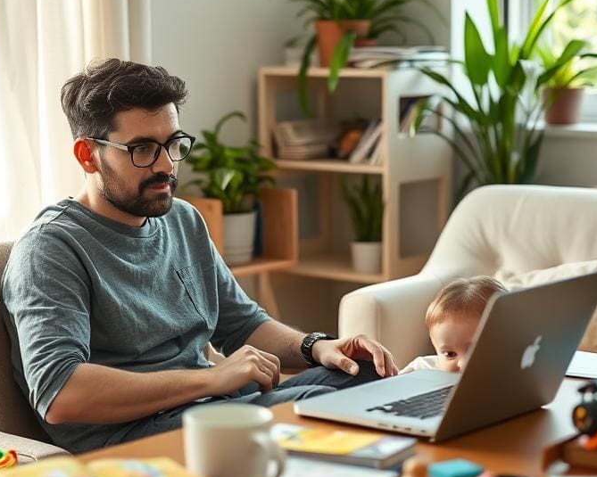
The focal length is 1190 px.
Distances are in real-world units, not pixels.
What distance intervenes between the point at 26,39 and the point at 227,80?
3.25ft

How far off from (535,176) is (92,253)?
215 centimetres

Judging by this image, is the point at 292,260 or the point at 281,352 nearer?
the point at 281,352

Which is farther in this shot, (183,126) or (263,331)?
(183,126)

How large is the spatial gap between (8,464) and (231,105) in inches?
89.6

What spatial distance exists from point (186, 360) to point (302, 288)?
2.03 metres

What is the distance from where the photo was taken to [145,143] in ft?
7.40

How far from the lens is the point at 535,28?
3720mm

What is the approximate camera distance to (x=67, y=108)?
7.74 ft

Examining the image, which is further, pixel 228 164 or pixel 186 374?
pixel 228 164

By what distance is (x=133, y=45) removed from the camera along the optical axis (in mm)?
3286

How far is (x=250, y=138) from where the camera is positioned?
4.11 meters

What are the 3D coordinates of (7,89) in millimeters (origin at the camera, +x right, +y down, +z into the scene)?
(-760, -389, 3111)

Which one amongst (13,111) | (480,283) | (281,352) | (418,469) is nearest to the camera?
(418,469)

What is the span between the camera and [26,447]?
1963mm

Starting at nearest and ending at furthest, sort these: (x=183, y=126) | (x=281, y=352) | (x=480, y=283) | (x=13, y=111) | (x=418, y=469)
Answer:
(x=418, y=469)
(x=480, y=283)
(x=281, y=352)
(x=13, y=111)
(x=183, y=126)

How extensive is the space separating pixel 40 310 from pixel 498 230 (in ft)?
5.25

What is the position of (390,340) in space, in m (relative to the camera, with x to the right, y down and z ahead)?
(0.23, 0.25, 2.95)

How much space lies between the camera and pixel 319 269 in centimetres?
402

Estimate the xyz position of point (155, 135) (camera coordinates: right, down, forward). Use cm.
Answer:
(-27, -19, 226)

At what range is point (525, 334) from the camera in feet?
4.80

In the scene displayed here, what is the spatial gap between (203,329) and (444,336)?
0.60 meters

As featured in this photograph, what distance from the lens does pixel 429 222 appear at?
4147 millimetres
